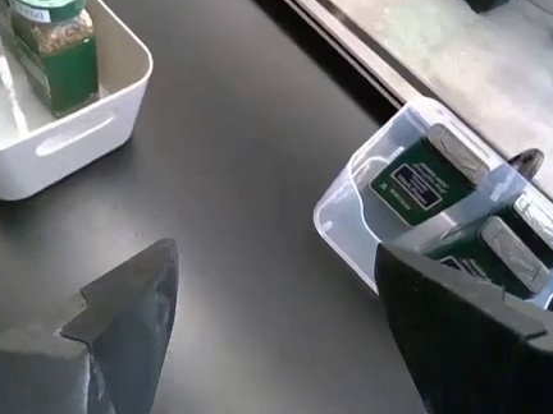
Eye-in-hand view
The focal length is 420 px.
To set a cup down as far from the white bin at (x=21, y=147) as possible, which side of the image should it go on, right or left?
right
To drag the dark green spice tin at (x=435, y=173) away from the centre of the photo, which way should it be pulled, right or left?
right
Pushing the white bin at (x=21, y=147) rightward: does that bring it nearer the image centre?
yes
